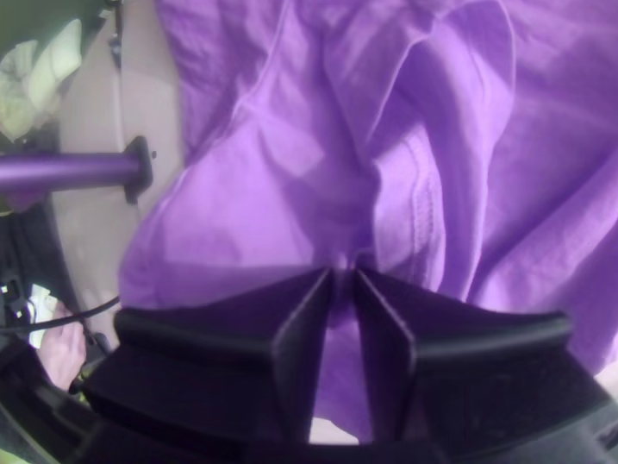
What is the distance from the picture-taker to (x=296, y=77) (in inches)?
5.11

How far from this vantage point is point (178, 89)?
0.188 m

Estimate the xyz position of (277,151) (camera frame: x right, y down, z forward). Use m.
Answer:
(-0.015, -0.037, 0.135)

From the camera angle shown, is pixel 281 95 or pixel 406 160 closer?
pixel 406 160

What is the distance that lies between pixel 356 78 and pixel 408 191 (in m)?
0.052

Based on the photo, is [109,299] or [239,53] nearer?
[239,53]

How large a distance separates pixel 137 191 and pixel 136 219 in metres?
0.029

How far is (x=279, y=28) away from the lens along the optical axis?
12.7cm

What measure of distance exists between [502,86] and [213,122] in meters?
0.156

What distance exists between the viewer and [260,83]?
13.6 centimetres

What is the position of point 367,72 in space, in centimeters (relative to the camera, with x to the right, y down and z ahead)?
(2.2, -6.2, 10.2)

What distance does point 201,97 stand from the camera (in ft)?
0.548

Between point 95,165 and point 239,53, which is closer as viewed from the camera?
point 239,53

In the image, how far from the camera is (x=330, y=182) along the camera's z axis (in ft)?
0.413

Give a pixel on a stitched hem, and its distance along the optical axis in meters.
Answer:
(422, 203), 0.092 meters

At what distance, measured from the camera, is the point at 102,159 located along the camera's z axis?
18.7cm

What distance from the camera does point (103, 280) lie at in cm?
32.5

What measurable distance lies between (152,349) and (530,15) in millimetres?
170
